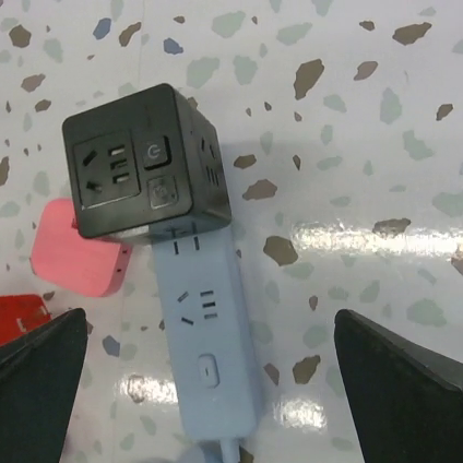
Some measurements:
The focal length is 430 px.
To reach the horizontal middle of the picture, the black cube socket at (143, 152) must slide right.
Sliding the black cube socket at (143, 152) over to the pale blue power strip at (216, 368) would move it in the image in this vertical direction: down.
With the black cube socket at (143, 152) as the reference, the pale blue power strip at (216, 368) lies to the right in the picture.
